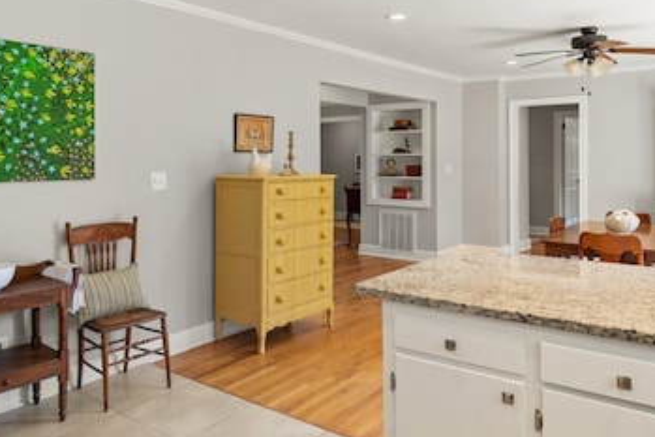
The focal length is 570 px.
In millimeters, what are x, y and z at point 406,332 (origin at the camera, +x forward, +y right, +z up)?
(1893, 259, -367)

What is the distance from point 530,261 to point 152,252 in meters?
2.38

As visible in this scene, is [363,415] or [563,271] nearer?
[563,271]

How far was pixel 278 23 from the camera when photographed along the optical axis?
4.21m

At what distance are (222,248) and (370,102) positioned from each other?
402 centimetres

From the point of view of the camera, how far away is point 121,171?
137 inches

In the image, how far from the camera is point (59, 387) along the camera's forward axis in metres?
3.02

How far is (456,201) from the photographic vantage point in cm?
746

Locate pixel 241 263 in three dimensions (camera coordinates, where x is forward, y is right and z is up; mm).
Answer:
(3921, -586, -293)

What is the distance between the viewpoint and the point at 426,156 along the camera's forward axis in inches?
280

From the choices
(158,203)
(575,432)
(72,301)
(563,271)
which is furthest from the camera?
(158,203)

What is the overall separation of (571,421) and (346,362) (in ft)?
7.38

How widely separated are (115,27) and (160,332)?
75.6 inches

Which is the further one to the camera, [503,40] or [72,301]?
[503,40]

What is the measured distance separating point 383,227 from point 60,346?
5151 millimetres

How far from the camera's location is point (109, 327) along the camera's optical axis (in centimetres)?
311

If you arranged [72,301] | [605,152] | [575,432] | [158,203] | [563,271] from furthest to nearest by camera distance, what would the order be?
1. [605,152]
2. [158,203]
3. [72,301]
4. [563,271]
5. [575,432]

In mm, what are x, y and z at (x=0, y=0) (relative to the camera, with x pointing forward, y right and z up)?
(2876, -1698, 1138)

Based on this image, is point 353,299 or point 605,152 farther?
point 605,152

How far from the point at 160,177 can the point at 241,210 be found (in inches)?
22.6

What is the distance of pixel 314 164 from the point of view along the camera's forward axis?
4783 millimetres

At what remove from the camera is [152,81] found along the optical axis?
3.59 m

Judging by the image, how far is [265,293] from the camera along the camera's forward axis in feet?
12.6
